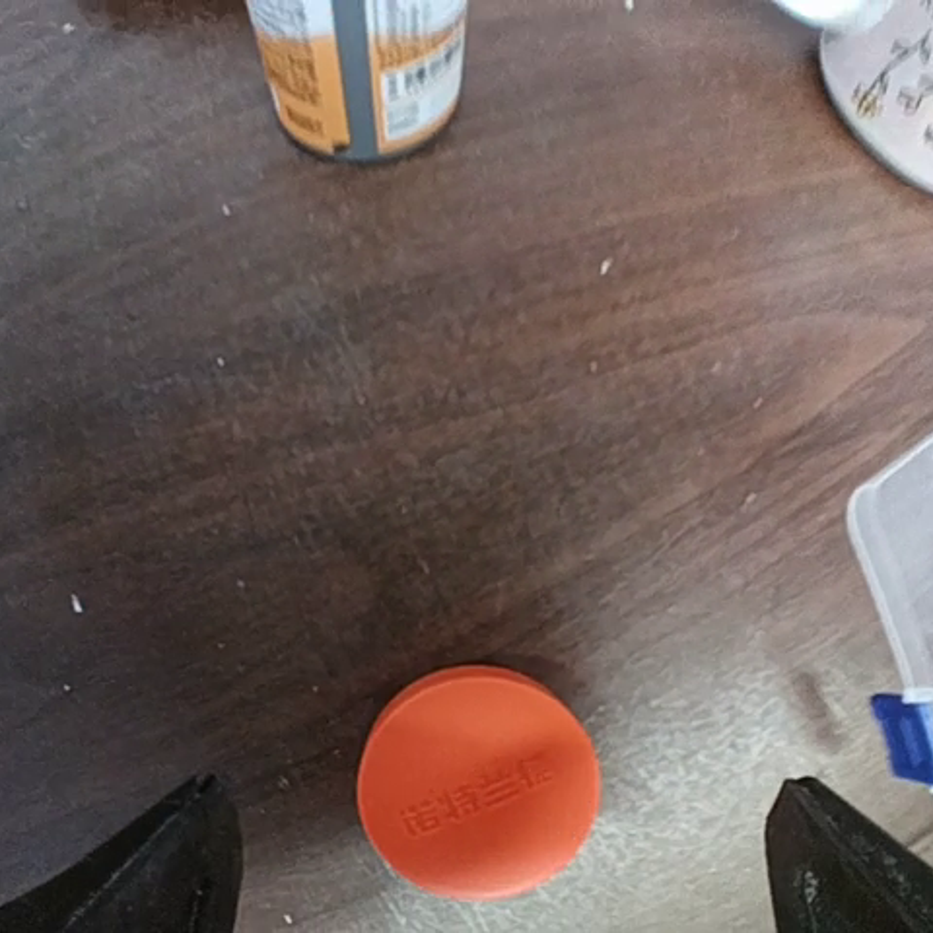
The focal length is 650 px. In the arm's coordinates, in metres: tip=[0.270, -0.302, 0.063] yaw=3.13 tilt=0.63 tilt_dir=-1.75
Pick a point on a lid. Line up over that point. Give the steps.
Lid: at (479, 766)
Where the gripper would land: (486, 774)
Error right in the picture ≈ -0.001 m
Error up in the picture ≈ 0.002 m
Picture right, in the arm's axes = (cos(yaw), sin(yaw)) = (cos(3.13), sin(3.13)) = (-1.000, 0.012)
Picture up, in the arm's axes = (-sin(yaw), cos(yaw)) = (-0.012, -1.000)
Move = error right × picture right + error up × picture up = -0.001 × (-1.000, 0.012) + 0.002 × (-0.012, -1.000) = (0.001, -0.002) m
Goal = tip + move = (0.270, -0.302) + (0.001, -0.002) = (0.271, -0.304) m
Length of the move = √(0.001² + (-0.002)²) = 0.002 m
Lined up already (within 0.02 m)? 0.002 < 0.02, so yes
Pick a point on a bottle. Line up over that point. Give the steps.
Bottle: at (362, 72)
Where the gripper would land: (486, 774)
Error right in the picture ≈ -0.033 m
Error up in the picture ≈ 0.150 m
Picture right, in the arm's axes = (cos(yaw), sin(yaw)) = (cos(3.13), sin(3.13)) = (-1.000, 0.012)
Picture up, in the arm's axes = (-sin(yaw), cos(yaw)) = (-0.012, -1.000)
Move = error right × picture right + error up × picture up = -0.033 × (-1.000, 0.012) + 0.150 × (-0.012, -1.000) = (0.031, -0.150) m
Goal = tip + move = (0.270, -0.302) + (0.031, -0.150) = (0.301, -0.452) m
Length of the move = √(0.031² + (-0.150)²) = 0.153 m
Lined up already (within 0.02 m)? 0.153 ≥ 0.02, so no
